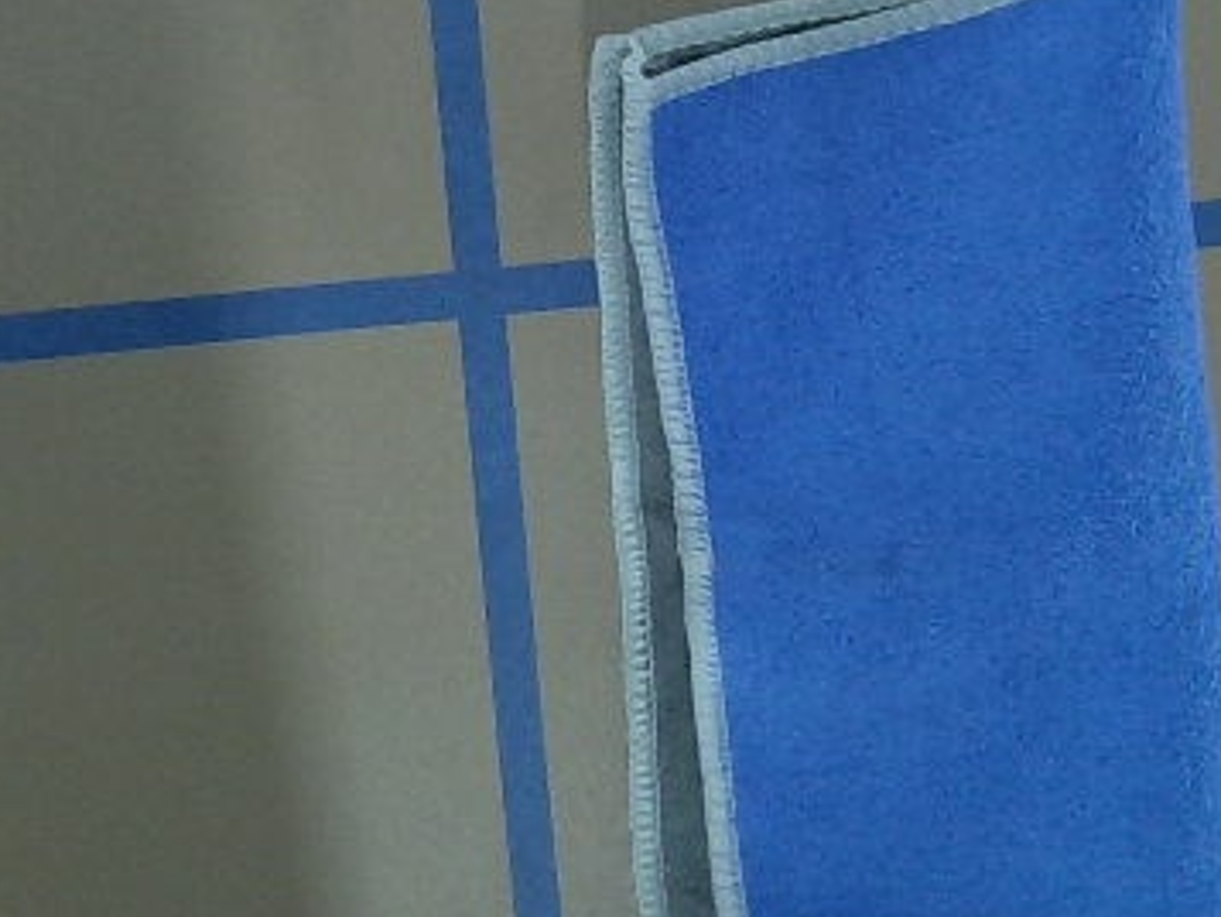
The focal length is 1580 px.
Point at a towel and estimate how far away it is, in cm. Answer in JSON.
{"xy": [911, 412], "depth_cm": 33.0}
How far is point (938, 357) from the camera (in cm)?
32.9
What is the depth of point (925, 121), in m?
0.324
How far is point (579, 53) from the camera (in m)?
0.326
